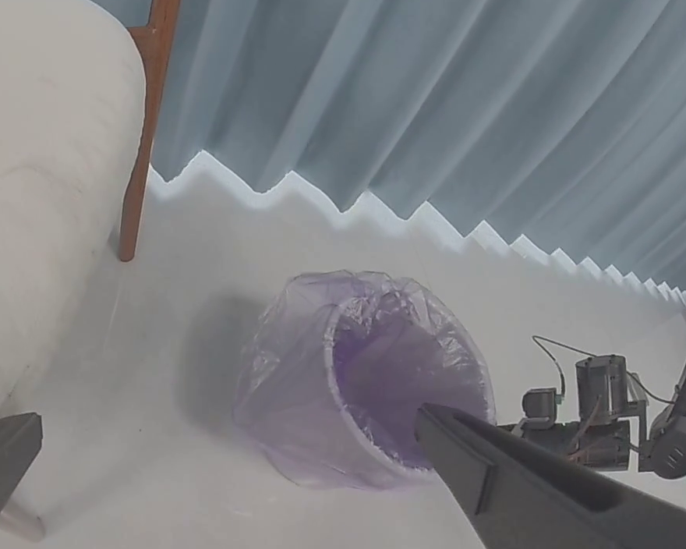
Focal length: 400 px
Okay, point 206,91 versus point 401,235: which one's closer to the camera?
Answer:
point 206,91
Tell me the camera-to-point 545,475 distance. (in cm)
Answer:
6.9
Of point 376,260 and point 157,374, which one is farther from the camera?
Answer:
point 376,260
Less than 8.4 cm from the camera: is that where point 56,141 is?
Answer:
No
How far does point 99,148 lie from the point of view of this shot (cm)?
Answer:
17.1
